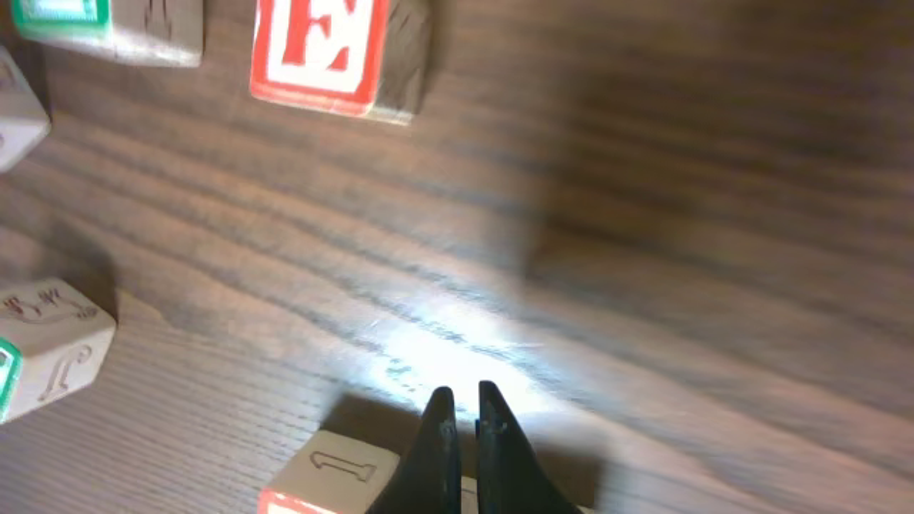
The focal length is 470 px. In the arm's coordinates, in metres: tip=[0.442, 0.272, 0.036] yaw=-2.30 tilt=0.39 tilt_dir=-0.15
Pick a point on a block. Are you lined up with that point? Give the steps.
Block: at (54, 326)
Going straight down, the gripper lands at: (483, 361)
Gap right in the image ≈ -0.134 m
Gap up in the image ≈ 0.006 m
Image right, in the arm's axes = (cos(yaw), sin(yaw)) = (cos(-2.30), sin(-2.30)) = (-0.666, -0.746)
Image up, in the arm's axes = (-sin(yaw), cos(yaw)) = (0.746, -0.666)
Move = gap right * image right + gap up * image up = -0.134 * (-0.666, -0.746) + 0.006 * (0.746, -0.666) = (0.094, 0.096) m
New position = tip + move = (0.442, 0.272) + (0.094, 0.096) = (0.536, 0.368) m
Distance to move = sqrt(0.094^2 + 0.096^2) = 0.134 m
Lined up (within 0.02 m)? 0.134 >= 0.02, so no
